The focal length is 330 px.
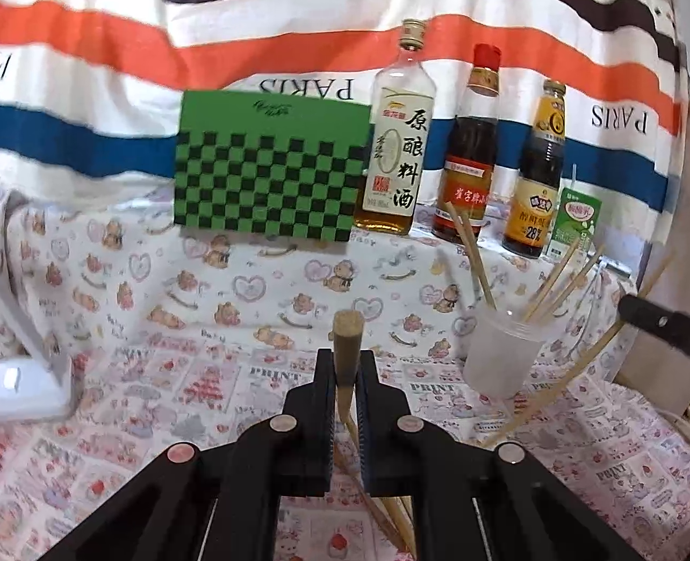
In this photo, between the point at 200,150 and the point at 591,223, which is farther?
the point at 591,223

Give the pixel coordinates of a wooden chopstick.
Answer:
(345,345)

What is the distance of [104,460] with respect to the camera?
0.581ft

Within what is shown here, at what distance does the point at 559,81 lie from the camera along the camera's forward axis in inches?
12.75

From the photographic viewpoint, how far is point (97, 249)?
0.301 meters

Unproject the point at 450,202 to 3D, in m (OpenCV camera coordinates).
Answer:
(0.117, -0.086, 0.346)

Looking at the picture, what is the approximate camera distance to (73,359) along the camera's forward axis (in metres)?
0.279

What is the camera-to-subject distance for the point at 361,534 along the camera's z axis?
176 mm

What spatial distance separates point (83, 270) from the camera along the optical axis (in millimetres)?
308

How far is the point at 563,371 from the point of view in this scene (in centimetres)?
40.2

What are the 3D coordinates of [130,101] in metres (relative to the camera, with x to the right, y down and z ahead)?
(-0.236, -0.195, 0.267)

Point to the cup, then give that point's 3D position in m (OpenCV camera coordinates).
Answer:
[501, 353], at (0.167, 0.079, 0.319)

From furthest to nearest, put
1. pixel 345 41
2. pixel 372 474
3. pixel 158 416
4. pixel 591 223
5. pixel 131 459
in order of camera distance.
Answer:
pixel 591 223 → pixel 345 41 → pixel 158 416 → pixel 131 459 → pixel 372 474

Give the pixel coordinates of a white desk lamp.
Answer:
(20, 388)

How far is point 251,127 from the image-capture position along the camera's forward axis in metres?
0.257

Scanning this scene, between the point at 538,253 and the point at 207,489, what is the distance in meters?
0.445

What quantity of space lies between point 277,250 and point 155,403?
19.4 cm

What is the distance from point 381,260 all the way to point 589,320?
0.375 metres

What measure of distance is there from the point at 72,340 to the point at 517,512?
50.7 cm

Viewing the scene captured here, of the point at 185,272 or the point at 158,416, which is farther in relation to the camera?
the point at 185,272
